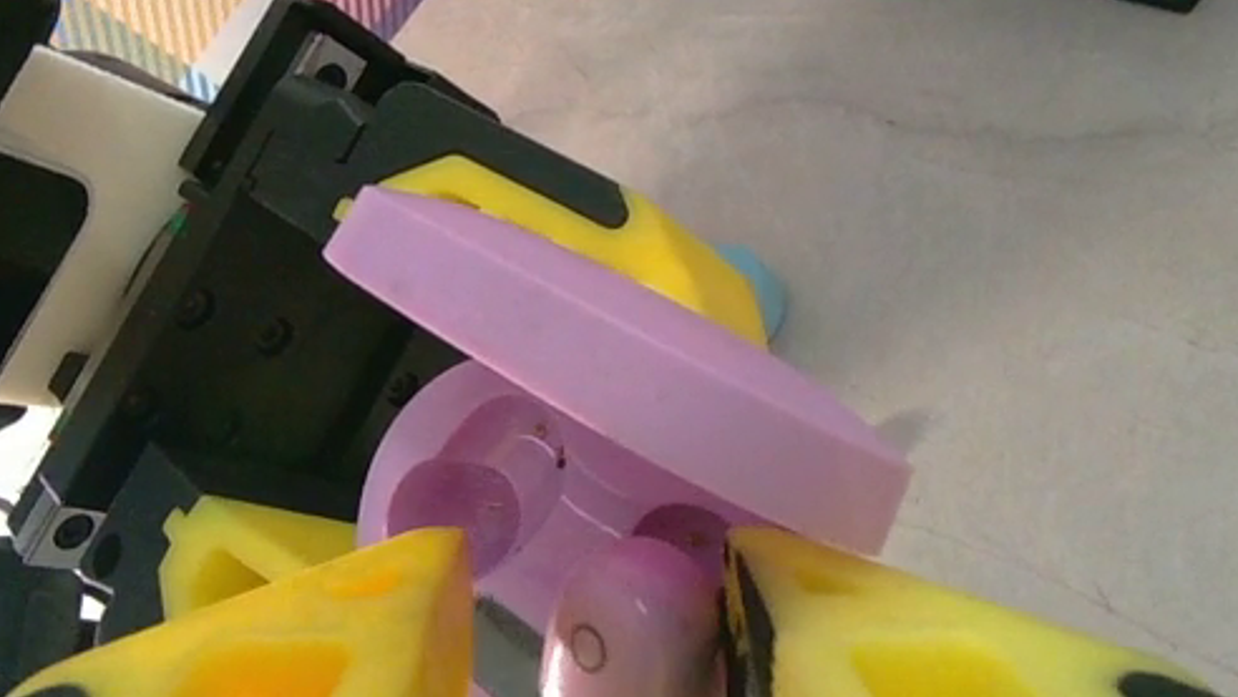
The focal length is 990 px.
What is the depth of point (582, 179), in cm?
12.6
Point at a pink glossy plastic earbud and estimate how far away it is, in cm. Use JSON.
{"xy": [635, 675], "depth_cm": 8.3}
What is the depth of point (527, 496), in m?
0.114
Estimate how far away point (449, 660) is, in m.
0.082
